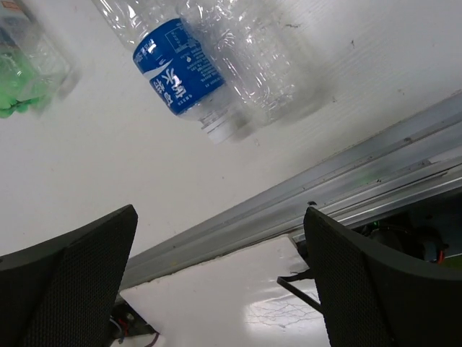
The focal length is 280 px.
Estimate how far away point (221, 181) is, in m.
0.361
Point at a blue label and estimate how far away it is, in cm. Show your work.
Location: (169, 57)
Opposite edges: (152, 31), (199, 99)
Span in pixels = sqrt((199 - 152)^2 + (99 - 31)^2) = 83 px
Actual span ≈ 6.8 cm
Distance from the camera = focal length * actual span / span in pixels = 280 * 6.8 / 83 = 22.9 cm
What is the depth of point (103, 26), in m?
0.314
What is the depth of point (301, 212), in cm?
34.6
